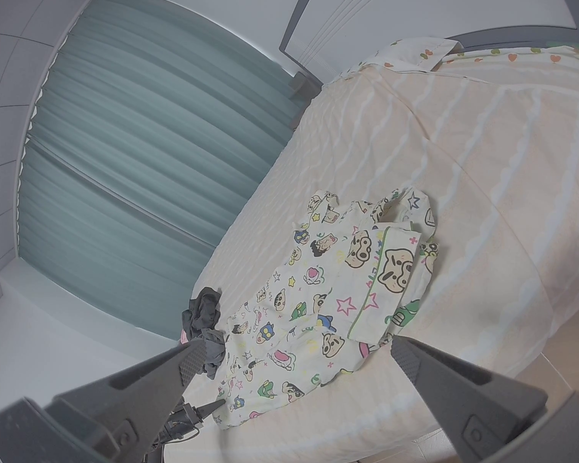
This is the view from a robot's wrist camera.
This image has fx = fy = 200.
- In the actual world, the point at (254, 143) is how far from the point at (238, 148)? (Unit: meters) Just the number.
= 0.15
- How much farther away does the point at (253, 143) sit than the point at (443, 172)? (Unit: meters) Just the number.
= 1.38
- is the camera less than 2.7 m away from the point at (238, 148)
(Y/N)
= Y
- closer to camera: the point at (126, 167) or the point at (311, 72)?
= point at (311, 72)
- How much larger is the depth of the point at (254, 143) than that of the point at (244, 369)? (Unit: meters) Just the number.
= 1.25
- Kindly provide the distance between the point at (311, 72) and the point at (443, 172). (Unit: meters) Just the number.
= 1.32
